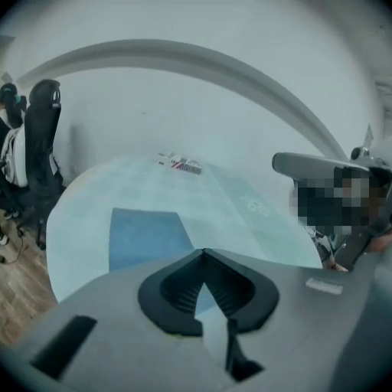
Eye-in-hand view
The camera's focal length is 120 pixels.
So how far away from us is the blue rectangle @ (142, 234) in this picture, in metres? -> About 0.210 metres
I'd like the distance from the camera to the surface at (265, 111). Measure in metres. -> About 0.696 metres
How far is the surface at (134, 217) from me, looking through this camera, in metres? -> About 0.242 metres
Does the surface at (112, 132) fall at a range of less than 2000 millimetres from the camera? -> Yes
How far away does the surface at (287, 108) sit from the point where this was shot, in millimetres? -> About 662 millimetres
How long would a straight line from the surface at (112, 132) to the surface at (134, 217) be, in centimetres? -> About 93.5 centimetres
